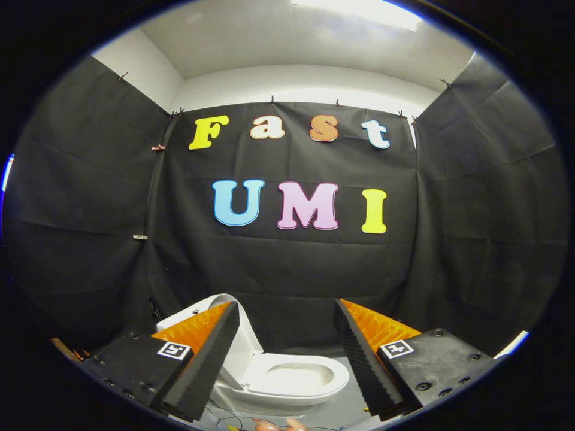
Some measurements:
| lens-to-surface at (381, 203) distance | 108.7 cm |
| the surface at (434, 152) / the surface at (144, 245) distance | 199.6 cm |
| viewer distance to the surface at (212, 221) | 106.1 cm |
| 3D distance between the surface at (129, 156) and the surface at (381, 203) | 160.2 cm |
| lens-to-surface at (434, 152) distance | 98.4 cm |
